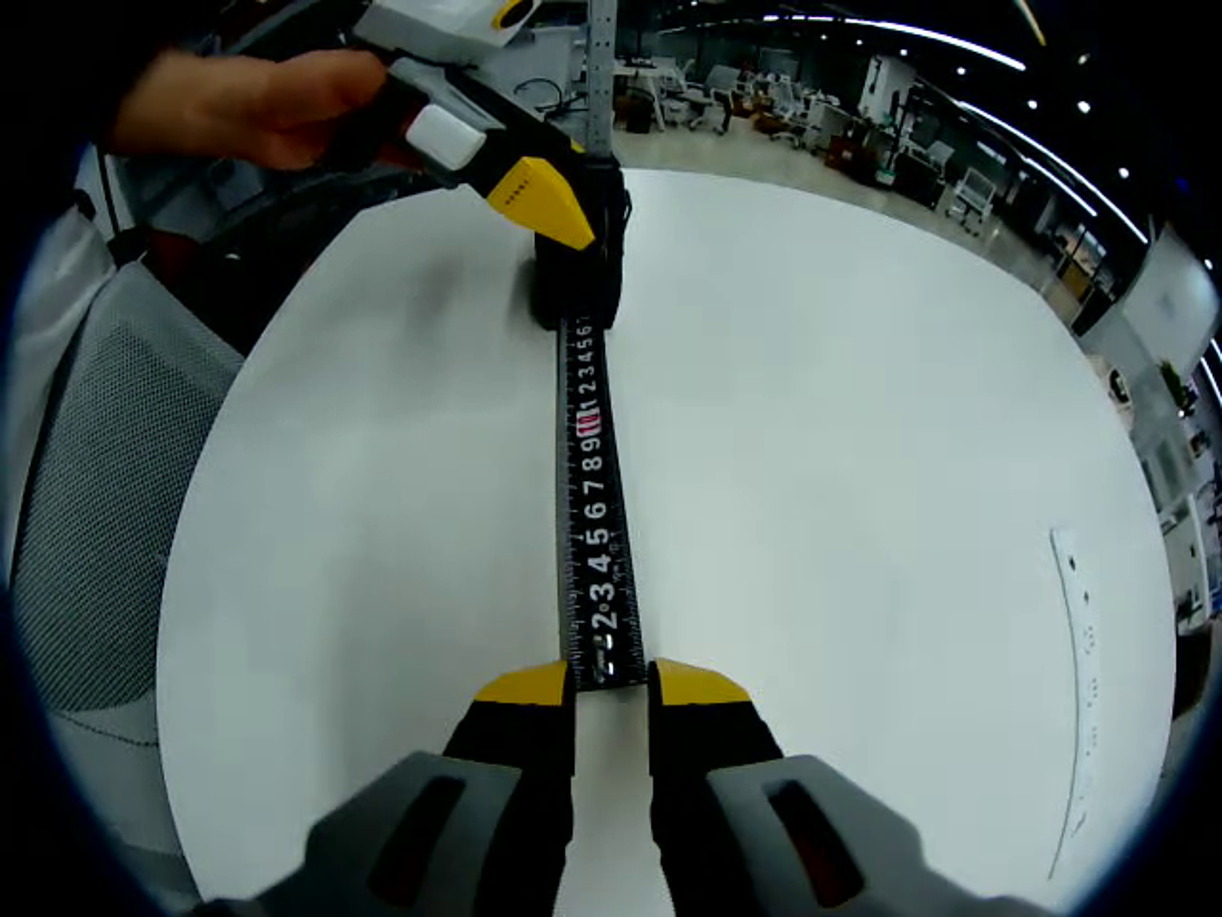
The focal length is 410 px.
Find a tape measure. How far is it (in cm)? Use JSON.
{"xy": [604, 650], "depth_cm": 11.5}
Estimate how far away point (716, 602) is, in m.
0.14
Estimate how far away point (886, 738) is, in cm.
11.1
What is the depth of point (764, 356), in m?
0.21
